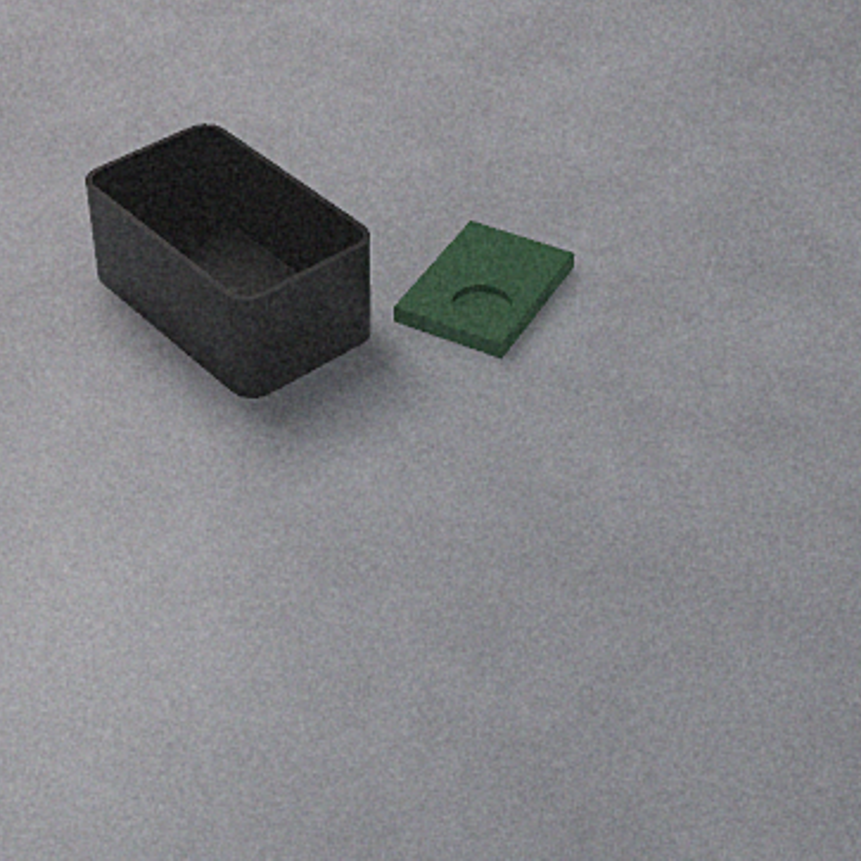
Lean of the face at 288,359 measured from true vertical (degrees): 0°
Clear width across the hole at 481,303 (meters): 0.025 m
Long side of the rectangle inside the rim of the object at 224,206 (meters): 0.110 m
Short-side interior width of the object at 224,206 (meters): 0.063 m
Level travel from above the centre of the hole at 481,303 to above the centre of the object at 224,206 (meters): 0.106 m
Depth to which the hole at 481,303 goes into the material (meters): 0.004 m
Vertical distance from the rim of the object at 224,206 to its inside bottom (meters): 0.047 m
